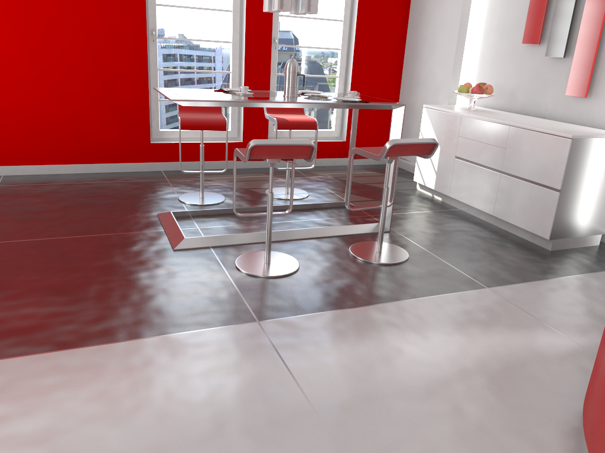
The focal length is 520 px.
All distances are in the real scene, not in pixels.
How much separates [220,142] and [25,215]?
7.58 ft

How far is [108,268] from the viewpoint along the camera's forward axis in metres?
3.21

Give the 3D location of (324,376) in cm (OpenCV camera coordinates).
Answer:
(9, 66, 228)

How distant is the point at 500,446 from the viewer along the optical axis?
194cm

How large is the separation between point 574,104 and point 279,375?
11.9 ft

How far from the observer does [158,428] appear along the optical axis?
192cm

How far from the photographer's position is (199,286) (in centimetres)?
304

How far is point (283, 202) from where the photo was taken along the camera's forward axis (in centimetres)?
479

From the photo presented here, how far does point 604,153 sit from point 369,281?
2.11 meters

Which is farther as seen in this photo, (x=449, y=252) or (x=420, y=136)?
(x=420, y=136)

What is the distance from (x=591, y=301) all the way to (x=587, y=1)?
252cm

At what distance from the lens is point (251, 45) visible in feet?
18.3

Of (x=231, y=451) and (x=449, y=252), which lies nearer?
(x=231, y=451)

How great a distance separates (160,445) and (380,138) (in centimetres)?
528

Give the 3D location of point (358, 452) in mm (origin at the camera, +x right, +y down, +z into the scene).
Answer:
(201, 807, 1866)

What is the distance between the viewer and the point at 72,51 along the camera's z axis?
4.96 m

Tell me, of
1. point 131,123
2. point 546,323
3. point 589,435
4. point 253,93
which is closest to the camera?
point 589,435

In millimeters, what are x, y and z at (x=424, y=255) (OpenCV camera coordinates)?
(869, 208, 3731)

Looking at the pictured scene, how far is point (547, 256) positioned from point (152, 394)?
119 inches

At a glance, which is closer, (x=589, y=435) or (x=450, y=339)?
(x=589, y=435)

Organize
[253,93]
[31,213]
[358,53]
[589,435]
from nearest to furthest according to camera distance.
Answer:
[589,435] → [253,93] → [31,213] → [358,53]

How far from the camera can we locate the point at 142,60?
17.1ft

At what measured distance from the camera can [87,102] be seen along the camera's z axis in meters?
5.15
